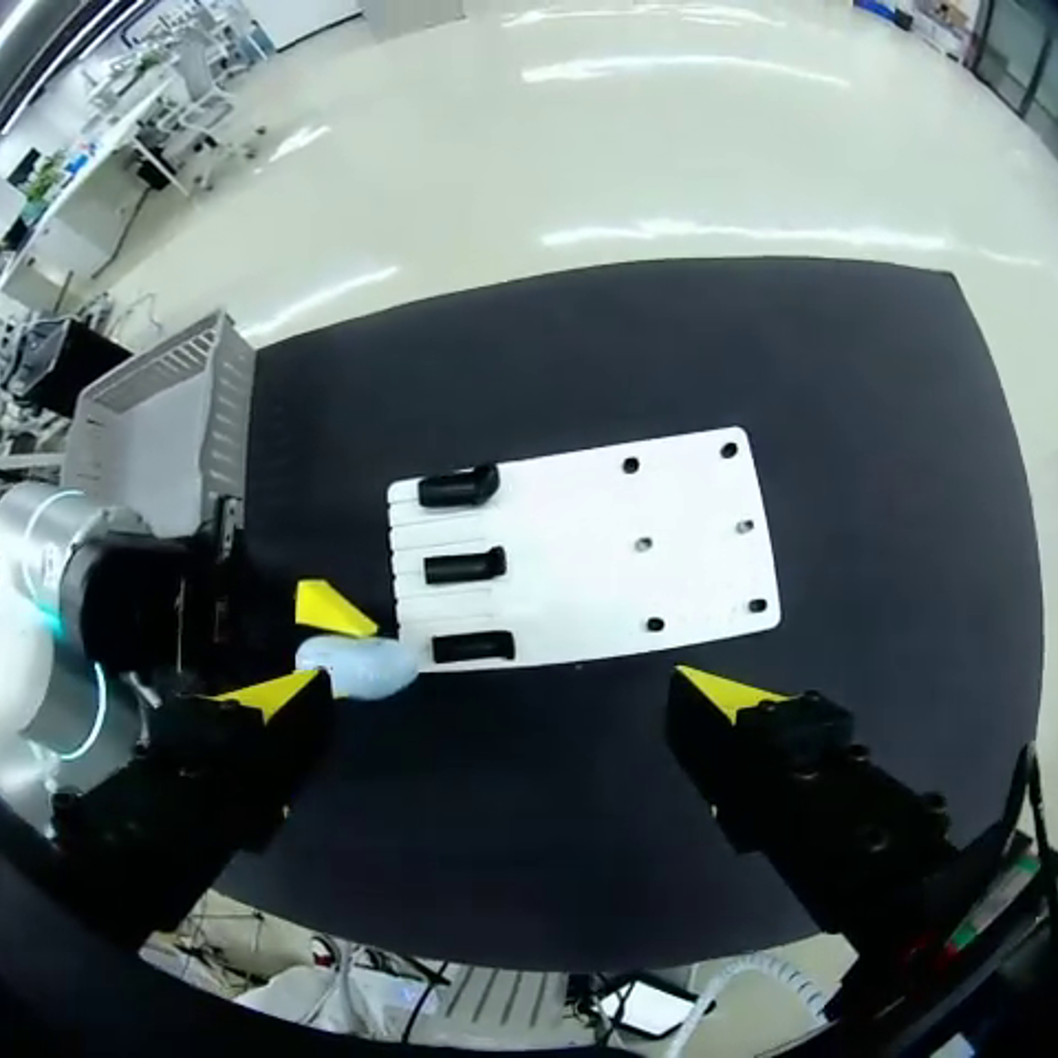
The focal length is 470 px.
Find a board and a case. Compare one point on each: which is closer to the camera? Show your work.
Board: at (609, 541), depth ≈ 34.2 cm
Case: at (362, 664), depth ≈ 18.3 cm
Depths: 18.3 < 34.2
Answer: case
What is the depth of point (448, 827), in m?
0.329
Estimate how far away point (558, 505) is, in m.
0.354
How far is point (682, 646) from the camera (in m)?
0.324
